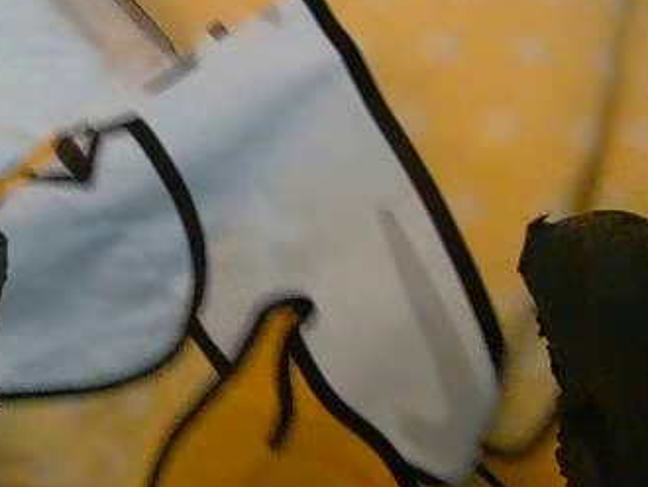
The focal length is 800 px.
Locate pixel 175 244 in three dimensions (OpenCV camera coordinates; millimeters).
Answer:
(-49, 1, 262)

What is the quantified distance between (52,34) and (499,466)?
238mm

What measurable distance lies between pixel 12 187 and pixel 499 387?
0.549 ft

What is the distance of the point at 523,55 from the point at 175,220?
123mm

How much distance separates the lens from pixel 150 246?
10.26 inches

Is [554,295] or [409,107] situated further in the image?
[409,107]

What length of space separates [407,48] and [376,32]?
0.038 ft

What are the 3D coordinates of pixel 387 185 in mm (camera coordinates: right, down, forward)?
(19, -18, 253)

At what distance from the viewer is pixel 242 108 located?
25.6 cm

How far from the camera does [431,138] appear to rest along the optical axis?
0.252 m

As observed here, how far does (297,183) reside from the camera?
0.257m

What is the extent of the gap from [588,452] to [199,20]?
0.232 meters

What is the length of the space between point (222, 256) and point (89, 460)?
8.9 centimetres

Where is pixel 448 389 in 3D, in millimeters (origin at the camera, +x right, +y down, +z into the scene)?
(37, 44, 256)

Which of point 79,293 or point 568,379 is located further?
point 79,293

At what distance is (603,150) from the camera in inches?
12.03

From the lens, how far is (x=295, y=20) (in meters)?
0.264

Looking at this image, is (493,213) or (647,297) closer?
(647,297)

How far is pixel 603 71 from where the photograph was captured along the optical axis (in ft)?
0.871

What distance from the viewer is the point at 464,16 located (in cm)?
26.7

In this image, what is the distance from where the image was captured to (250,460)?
0.271 m
